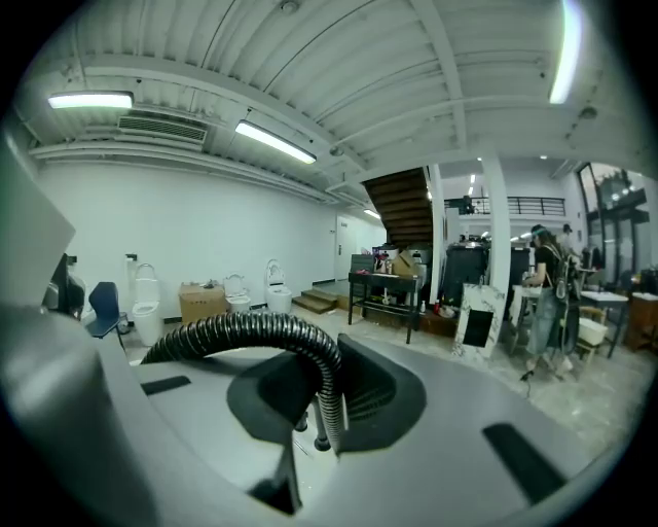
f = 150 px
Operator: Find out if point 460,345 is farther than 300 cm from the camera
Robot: nope
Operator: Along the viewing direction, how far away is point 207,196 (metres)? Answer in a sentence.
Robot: From the lens, point 207,196 is about 2.027 m away.
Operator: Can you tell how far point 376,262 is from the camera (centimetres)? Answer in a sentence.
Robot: The camera sees point 376,262 at a depth of 266.0 cm.
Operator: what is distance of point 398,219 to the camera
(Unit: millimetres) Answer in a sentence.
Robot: In camera coordinates, point 398,219 has a depth of 3648 mm.
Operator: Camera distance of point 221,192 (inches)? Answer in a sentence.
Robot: The distance from the camera to point 221,192 is 86.7 in.
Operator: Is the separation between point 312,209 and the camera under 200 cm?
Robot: nope
